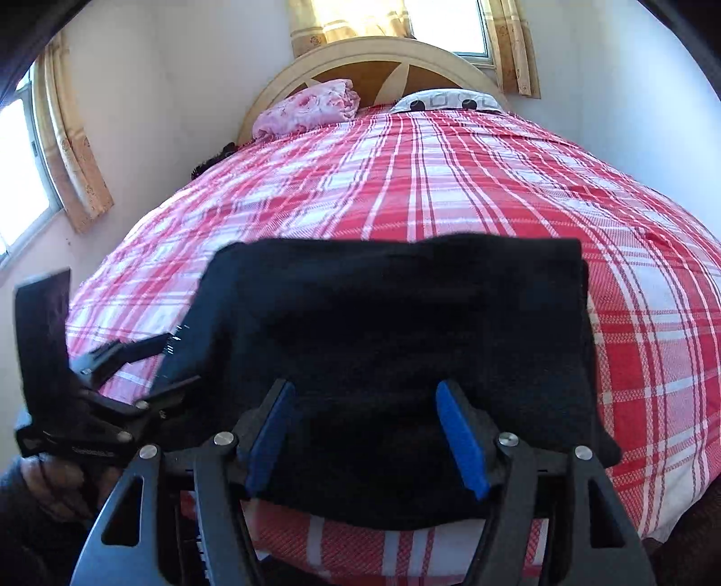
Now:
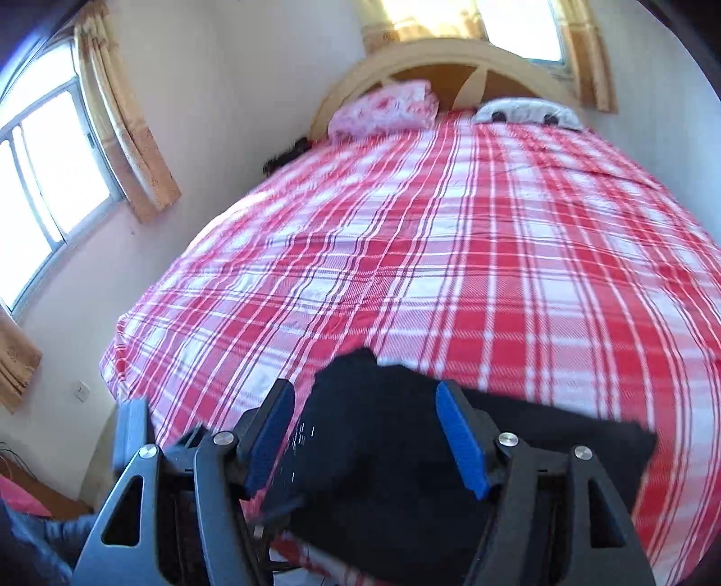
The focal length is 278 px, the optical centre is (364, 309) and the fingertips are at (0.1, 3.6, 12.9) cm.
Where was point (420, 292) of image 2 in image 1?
[309, 219]
